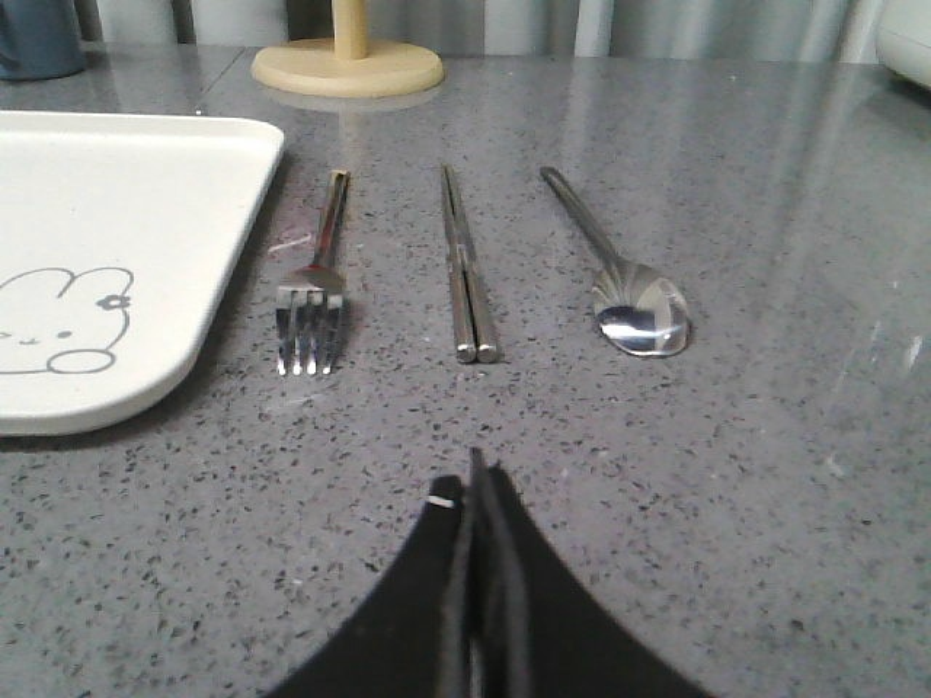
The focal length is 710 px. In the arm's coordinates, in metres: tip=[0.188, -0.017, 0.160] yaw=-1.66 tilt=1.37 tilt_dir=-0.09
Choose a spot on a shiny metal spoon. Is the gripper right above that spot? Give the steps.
Shiny metal spoon: pixel (618, 268)
Where the gripper would land: below the image
Error right in the image ≈ 0.058 m
Error up in the image ≈ 0.179 m
Image right, in the arm's axes = (cos(yaw), sin(yaw)) = (cos(-1.66), sin(-1.66)) = (-0.089, -0.996)
Image up, in the arm's axes = (-sin(yaw), cos(yaw)) = (0.996, -0.089)
Move = error right × image right + error up × image up = 0.058 × (-0.089, -0.996) + 0.179 × (0.996, -0.089) = (0.173, -0.074) m
New position = tip + move = (0.188, -0.017) + (0.173, -0.074) = (0.361, -0.091) m
Distance to move = √(0.173² + (-0.074)²) = 0.188 m
Lined up (within 0.02 m)? 0.188 ≥ 0.02, so no
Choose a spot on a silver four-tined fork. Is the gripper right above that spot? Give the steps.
Silver four-tined fork: pixel (316, 284)
Where the gripper would land: below the image
Error right in the image ≈ -0.057 m
Error up in the image ≈ 0.145 m
Image right, in the arm's axes = (cos(yaw), sin(yaw)) = (cos(-1.66), sin(-1.66)) = (-0.089, -0.996)
Image up, in the arm's axes = (-sin(yaw), cos(yaw)) = (0.996, -0.089)
Move = error right × image right + error up × image up = -0.057 × (-0.089, -0.996) + 0.145 × (0.996, -0.089) = (0.149, 0.044) m
New position = tip + move = (0.188, -0.017) + (0.149, 0.044) = (0.337, 0.027) m
Distance to move = √(0.149² + 0.044²) = 0.155 m
Lined up (within 0.02 m)? 0.155 ≥ 0.02, so no
